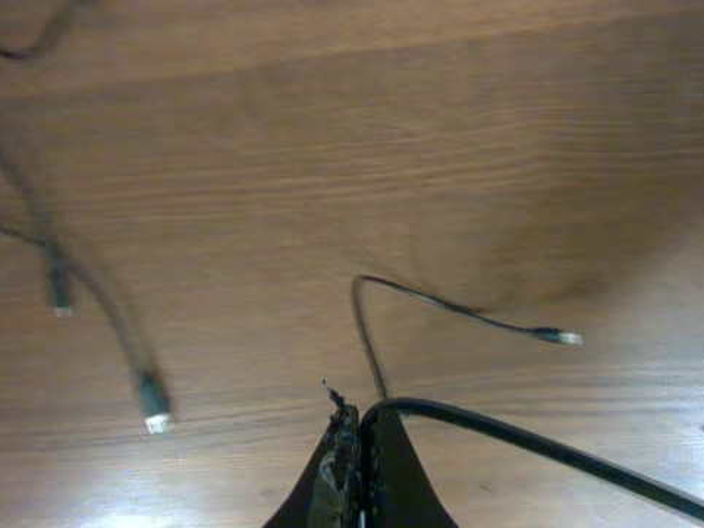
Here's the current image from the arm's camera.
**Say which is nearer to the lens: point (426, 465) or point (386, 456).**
point (386, 456)

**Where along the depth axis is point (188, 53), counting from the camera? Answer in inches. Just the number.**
13.6

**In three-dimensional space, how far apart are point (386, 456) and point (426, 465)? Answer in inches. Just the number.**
11.8

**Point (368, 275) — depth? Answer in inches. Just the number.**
13.4

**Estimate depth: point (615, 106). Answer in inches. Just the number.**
12.3

